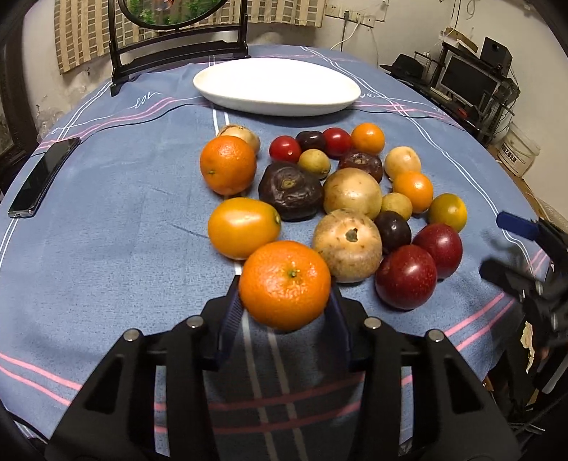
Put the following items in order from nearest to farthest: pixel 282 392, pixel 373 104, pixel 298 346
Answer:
1. pixel 282 392
2. pixel 298 346
3. pixel 373 104

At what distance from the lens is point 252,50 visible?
1.649 ft

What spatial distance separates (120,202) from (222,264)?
0.373 ft

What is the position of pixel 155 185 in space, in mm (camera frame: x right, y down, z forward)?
(-111, -38, 165)

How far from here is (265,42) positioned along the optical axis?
868 millimetres

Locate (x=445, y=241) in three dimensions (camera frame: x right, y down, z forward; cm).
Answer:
(10.5, 0.8, 11.6)

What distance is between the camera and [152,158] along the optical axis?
0.609 feet

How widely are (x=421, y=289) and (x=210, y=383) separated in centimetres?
11.9

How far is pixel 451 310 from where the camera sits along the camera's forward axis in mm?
114

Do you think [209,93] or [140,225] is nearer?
[140,225]

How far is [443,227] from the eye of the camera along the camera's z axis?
0.122 metres

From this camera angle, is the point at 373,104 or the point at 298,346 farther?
the point at 373,104

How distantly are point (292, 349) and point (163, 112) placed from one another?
309 millimetres

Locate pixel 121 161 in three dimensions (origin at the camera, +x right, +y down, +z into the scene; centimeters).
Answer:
(-17.5, -7.3, 18.2)

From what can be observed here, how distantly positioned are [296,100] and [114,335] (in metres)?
0.335

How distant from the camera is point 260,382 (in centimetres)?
8.7

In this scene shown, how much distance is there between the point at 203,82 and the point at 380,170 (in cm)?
27.9

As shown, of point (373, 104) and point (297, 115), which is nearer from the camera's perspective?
point (297, 115)

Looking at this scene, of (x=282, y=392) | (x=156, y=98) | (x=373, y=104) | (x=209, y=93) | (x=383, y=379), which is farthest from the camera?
(x=373, y=104)

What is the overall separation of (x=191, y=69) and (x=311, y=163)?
0.452m

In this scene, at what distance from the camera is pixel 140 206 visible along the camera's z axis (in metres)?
0.151

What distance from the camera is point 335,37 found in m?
0.884

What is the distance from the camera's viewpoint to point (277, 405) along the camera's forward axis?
0.258 feet
